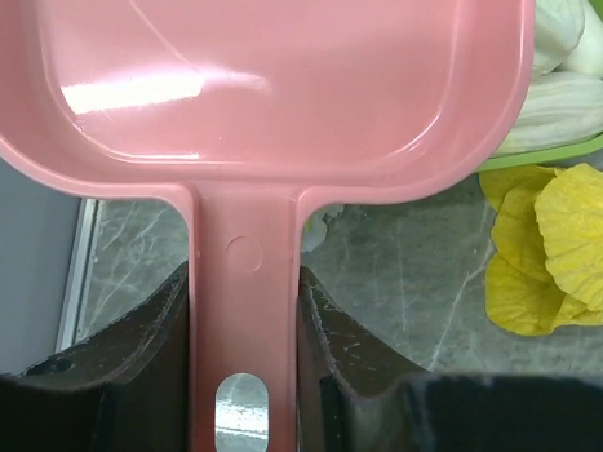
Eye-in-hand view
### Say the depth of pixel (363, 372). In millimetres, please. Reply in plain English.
Along the camera's viewing axis, pixel (363, 372) is 76 mm out.

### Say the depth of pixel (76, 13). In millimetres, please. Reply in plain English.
Along the camera's viewing axis, pixel (76, 13) is 135 mm out.

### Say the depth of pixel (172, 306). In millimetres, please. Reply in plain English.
Along the camera's viewing axis, pixel (172, 306) is 106 mm out.

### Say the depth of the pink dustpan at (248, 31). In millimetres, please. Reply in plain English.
Along the camera's viewing axis, the pink dustpan at (248, 31) is 140 mm out.

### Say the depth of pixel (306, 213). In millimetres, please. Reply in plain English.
Along the camera's viewing axis, pixel (306, 213) is 124 mm out.

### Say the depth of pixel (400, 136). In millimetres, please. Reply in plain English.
Along the camera's viewing axis, pixel (400, 136) is 149 mm out.

